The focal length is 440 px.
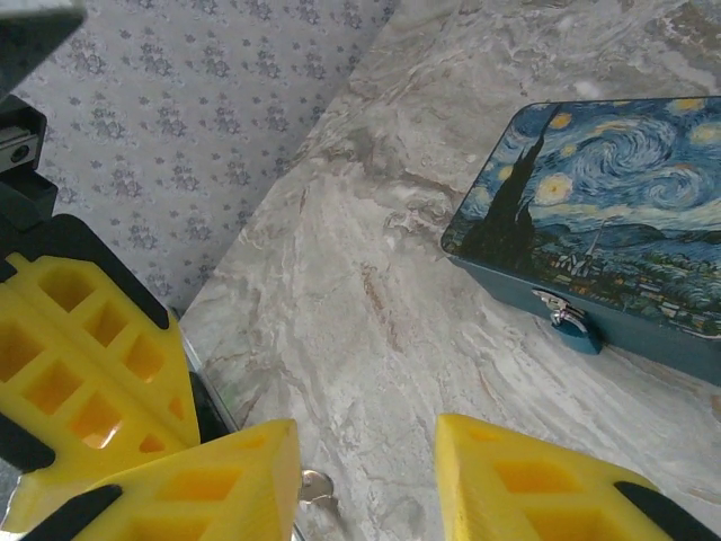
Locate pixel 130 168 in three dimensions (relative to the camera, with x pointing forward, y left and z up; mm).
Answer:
(650, 346, 151)

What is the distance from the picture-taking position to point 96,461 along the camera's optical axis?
0.282 ft

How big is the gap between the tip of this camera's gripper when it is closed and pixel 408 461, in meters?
0.254

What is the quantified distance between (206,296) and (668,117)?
1.990 feet

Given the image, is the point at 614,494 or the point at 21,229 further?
the point at 21,229

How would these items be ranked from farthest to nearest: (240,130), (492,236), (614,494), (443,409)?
(240,130)
(443,409)
(492,236)
(614,494)

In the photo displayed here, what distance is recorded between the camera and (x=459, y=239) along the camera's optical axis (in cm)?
29.5

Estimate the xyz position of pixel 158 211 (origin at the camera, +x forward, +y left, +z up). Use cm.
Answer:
(68.8, 32.1, 9.2)

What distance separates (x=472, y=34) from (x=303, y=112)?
33.1 centimetres

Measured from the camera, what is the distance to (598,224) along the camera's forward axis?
0.235m

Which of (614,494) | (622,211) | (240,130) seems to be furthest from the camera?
(240,130)

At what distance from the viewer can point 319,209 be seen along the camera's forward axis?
1.904 ft

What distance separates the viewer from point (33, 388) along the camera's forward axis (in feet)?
0.270

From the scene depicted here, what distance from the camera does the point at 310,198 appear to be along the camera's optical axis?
1.994 ft

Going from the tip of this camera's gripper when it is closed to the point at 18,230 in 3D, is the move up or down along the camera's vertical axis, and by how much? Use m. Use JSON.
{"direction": "up", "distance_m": 0.044}

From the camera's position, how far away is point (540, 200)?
0.877 feet

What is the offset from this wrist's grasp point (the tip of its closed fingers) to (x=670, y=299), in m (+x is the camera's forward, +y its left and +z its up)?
(0.102, -0.137, 0.023)

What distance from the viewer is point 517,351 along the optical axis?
310 millimetres

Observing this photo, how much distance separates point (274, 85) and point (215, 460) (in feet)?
2.465

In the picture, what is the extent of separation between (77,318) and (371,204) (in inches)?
17.02

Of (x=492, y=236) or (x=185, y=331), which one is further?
(x=185, y=331)

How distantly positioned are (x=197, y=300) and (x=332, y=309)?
0.318 meters

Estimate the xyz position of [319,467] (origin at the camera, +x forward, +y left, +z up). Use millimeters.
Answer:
(374, 37, -168)

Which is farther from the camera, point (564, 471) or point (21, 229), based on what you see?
point (21, 229)

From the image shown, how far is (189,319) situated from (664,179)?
62.7cm

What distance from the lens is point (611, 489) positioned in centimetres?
6.1

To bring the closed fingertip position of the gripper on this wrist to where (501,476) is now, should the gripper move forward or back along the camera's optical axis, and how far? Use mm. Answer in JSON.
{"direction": "back", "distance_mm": 22}
